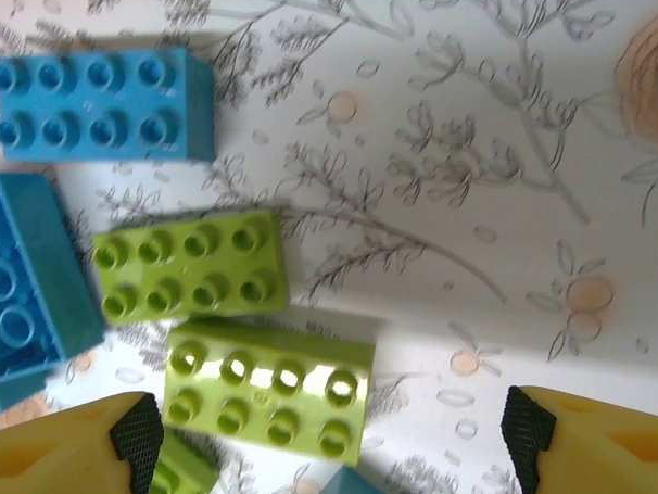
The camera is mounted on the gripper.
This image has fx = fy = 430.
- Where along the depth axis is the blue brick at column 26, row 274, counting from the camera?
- ~13.9cm
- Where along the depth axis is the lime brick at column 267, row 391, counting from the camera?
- ~12.8cm
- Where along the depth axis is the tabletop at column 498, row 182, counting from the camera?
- ~12.7cm
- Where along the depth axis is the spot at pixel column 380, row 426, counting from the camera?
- ~14.3cm
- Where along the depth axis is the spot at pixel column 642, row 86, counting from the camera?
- ~11.7cm
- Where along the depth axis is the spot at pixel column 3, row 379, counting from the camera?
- ~13.8cm
